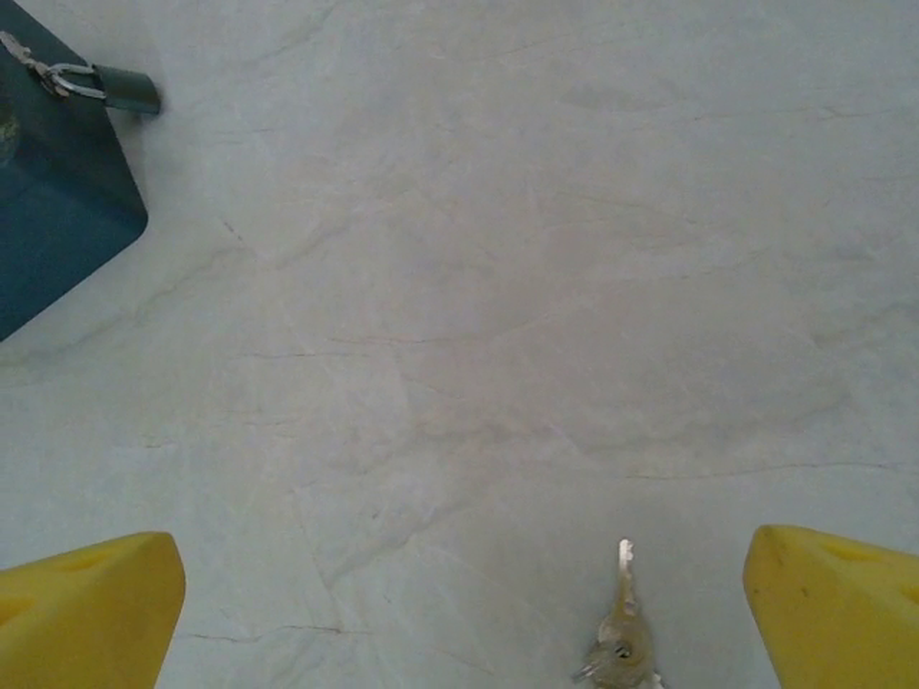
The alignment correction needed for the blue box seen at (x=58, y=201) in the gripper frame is 8 inches left and 1 inch up.
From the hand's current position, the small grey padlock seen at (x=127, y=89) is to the left.
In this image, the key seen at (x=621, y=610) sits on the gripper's right.
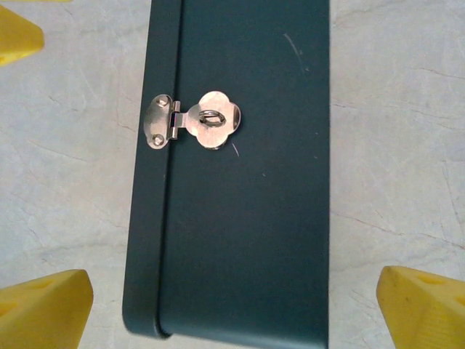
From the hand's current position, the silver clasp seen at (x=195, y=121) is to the left.
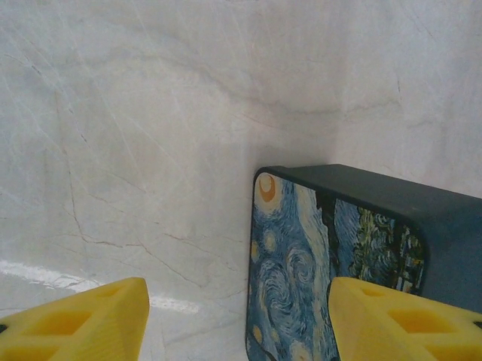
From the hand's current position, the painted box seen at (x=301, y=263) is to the right.
